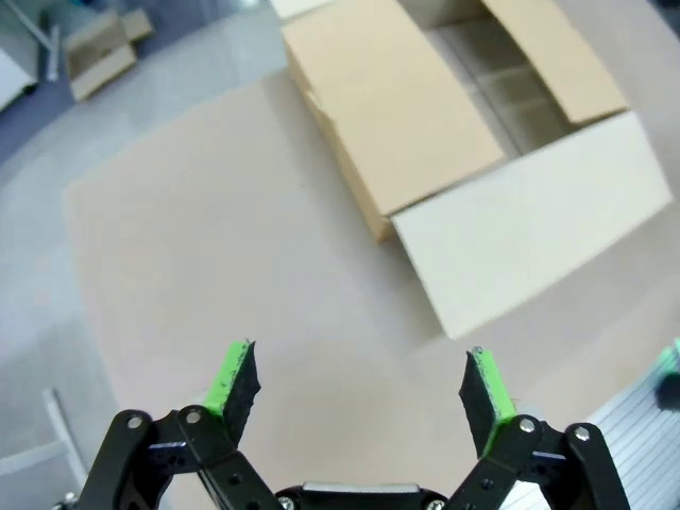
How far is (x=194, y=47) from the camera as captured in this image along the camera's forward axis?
1467 mm

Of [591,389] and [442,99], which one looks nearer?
[442,99]

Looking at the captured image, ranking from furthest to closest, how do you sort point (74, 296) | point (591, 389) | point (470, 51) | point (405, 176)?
point (74, 296), point (470, 51), point (591, 389), point (405, 176)

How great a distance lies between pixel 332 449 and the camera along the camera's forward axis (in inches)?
15.38

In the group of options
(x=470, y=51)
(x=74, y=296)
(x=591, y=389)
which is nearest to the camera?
(x=591, y=389)

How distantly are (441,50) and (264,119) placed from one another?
26.1 cm

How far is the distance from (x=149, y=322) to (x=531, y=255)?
417mm

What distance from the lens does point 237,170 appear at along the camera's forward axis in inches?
17.48

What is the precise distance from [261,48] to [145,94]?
1.808ft

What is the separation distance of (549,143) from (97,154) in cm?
167.0

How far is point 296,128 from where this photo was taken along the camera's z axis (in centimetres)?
45.1

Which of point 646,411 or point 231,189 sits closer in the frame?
point 231,189

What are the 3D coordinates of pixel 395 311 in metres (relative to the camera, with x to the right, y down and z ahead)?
(0.060, 0.056, 0.415)

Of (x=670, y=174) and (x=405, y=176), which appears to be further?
(x=670, y=174)

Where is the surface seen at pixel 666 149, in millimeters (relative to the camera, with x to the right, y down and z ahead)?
(527, -179, 447)

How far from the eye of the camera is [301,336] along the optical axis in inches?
16.22

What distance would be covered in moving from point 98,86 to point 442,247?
71.96 inches

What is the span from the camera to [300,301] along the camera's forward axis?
1.371ft

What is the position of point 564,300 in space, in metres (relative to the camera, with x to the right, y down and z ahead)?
(0.272, 0.049, 0.415)

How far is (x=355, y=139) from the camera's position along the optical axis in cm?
33.5

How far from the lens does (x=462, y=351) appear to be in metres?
0.407

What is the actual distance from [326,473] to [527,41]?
20.95 inches

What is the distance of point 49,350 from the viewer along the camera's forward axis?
125.4 cm
